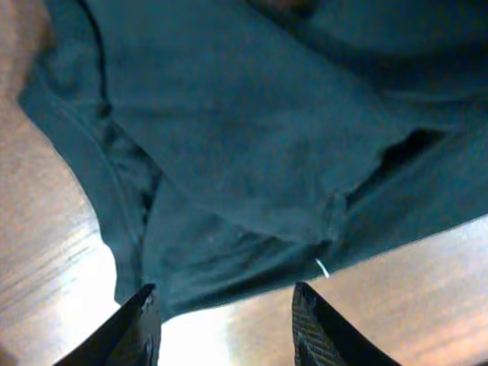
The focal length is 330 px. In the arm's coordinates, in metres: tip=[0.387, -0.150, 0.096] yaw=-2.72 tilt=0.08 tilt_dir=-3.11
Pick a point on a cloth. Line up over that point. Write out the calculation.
Cloth: pixel (226, 111)
Where the gripper would land: (214, 157)
Error right in the picture ≈ 0.007 m
Error up in the picture ≈ 0.025 m
Picture right, in the arm's axes = (cos(yaw), sin(yaw)) = (cos(-2.72), sin(-2.72)) = (-0.912, -0.409)
Picture up, in the arm's axes = (-sin(yaw), cos(yaw)) = (0.409, -0.912)
Move = error right × picture right + error up × picture up = 0.007 × (-0.912, -0.409) + 0.025 × (0.409, -0.912) = (0.004, -0.026) m
New position = tip + move = (0.387, -0.150) + (0.004, -0.026) = (0.391, -0.176) m
Distance to move = √(0.004² + (-0.026)²) = 0.026 m
Lined up already (within 0.02 m)? 0.026 ≥ 0.02, so no
